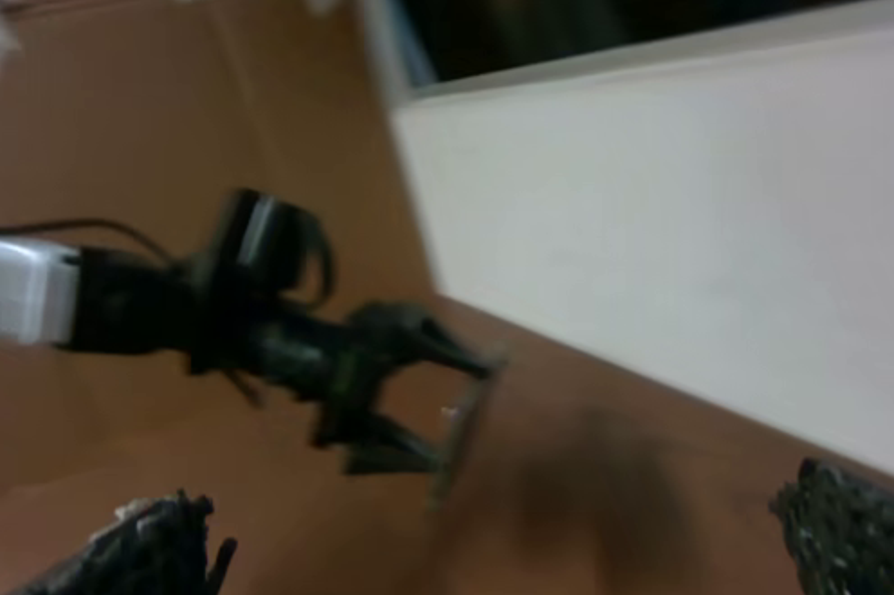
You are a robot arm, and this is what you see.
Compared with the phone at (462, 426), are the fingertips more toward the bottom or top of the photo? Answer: bottom
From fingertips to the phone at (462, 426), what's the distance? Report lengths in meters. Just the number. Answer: 0.298
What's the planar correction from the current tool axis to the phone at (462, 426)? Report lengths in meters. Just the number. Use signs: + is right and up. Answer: -0.010, -0.158
